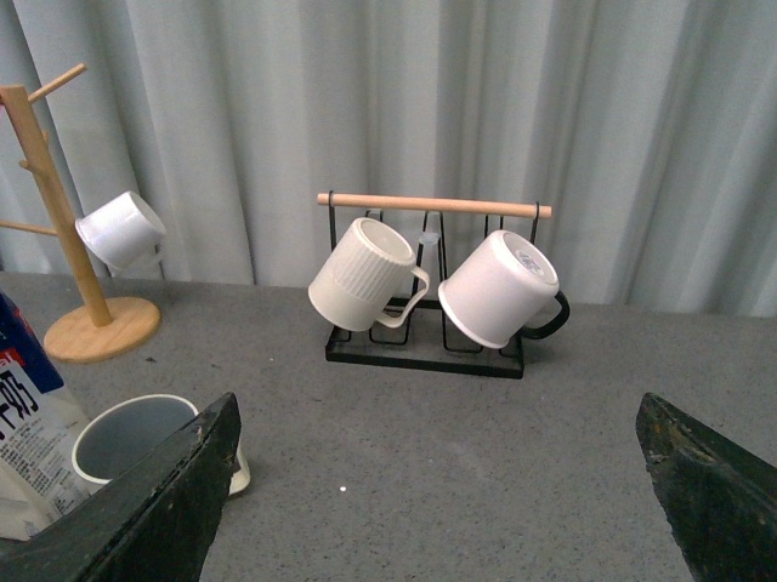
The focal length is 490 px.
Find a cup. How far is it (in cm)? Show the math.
Location: (370, 261)
Edges: (341, 327), (403, 238)
Span in pixels = √((403 - 341)² + (327 - 238)²) = 108 px
Real span ≈ 11.4 cm
Depth = focal length · real span / span in pixels = 490 · 11.4 / 108 = 51.7 cm
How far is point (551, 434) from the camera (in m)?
0.465
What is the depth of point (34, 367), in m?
0.330
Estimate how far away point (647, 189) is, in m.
0.600
